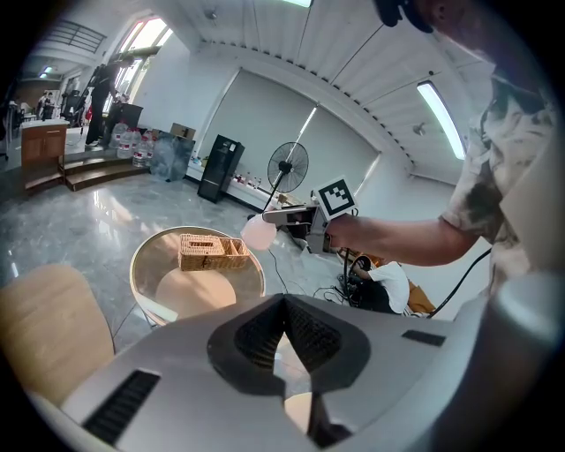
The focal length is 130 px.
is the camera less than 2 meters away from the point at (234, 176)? no
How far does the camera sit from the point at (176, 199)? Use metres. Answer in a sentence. It's about 1.72 meters away.
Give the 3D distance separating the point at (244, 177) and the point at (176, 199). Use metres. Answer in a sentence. I'd say 1.54 meters.
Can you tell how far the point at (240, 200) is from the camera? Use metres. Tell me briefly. Maybe 2.88 meters.
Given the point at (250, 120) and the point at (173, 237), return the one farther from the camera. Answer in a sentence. The point at (250, 120) is deeper.
